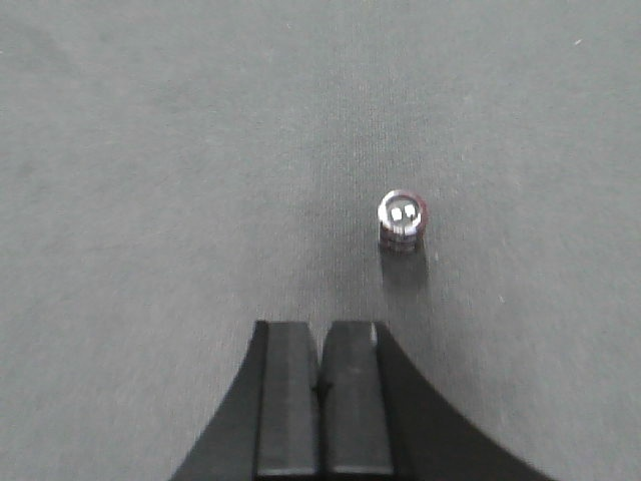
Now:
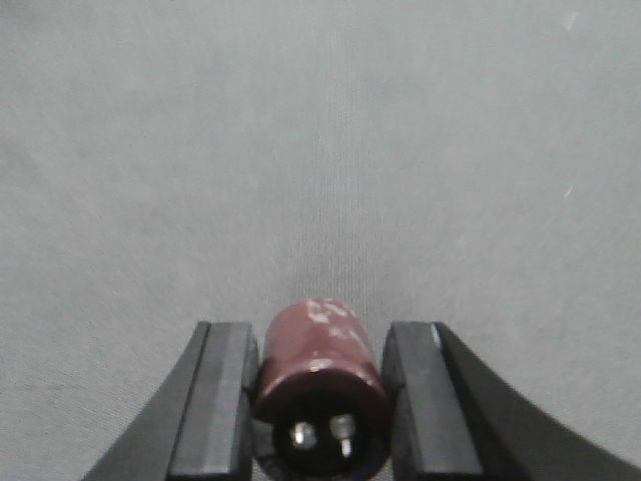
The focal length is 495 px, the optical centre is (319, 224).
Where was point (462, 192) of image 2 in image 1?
[472, 49]
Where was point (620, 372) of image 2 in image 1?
[611, 208]
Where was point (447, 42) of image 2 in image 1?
out of view
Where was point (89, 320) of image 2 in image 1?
[136, 190]
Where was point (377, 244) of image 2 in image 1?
[388, 106]
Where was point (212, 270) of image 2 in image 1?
[238, 140]
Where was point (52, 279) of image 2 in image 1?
[97, 156]
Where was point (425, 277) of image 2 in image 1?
[434, 134]
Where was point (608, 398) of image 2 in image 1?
[597, 230]
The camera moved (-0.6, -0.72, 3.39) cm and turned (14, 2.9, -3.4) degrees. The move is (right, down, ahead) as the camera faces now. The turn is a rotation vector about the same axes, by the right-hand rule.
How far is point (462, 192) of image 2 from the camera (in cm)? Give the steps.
Same point in image 1: (472, 49)
Lens distortion: small
Corrected for the turn = (472, 49) rotated by (-14, -2.9, 3.4) degrees = (444, 186)
Disparity in x = 444 − 462 = -18 px
Pixels from centre = 444 − 319 = 125 px
Depth = (focal length × move right − pixels from centre × move ahead) ÷ disparity = (495 × (-0.6) − 125 × 3.39) ÷ (-18) = (-297 − 423.75) ÷ (-18) = -720.75 ÷ (-18) = 40.0 cm
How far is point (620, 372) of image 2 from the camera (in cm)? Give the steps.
Same point in image 1: (611, 208)
Lens distortion: small
Corrected for the turn = (611, 208) rotated by (-14, -2.9, 3.4) degrees = (582, 346)
Disparity in x = 582 − 620 = -38 px
Pixels from centre = 582 − 319 = 263 px
Depth = (focal length × move right − pixels from centre × move ahead) ÷ disparity = (495 × (-0.6) − 263 × 3.39) ÷ (-38) = (-297 − 891.57) ÷ (-38) = -1188.57 ÷ (-38) = 31.3 cm
